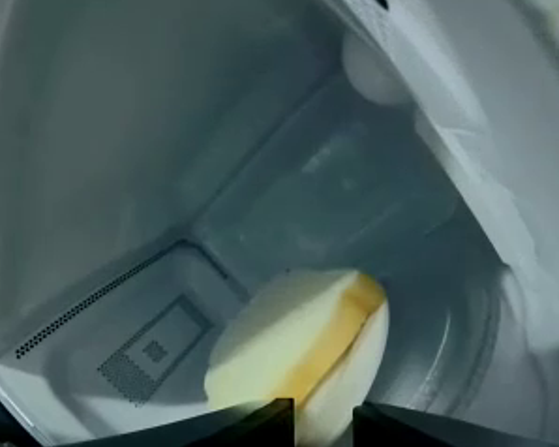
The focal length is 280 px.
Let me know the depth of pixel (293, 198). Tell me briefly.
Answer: 30.8 cm.
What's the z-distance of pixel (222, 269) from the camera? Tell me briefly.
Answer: 37.1 cm, roughly.
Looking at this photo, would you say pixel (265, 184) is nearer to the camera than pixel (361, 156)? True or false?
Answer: False
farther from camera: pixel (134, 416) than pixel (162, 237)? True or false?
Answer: False
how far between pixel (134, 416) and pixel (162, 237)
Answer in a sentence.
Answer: That's roughly 19.3 cm.
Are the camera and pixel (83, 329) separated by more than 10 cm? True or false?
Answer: True
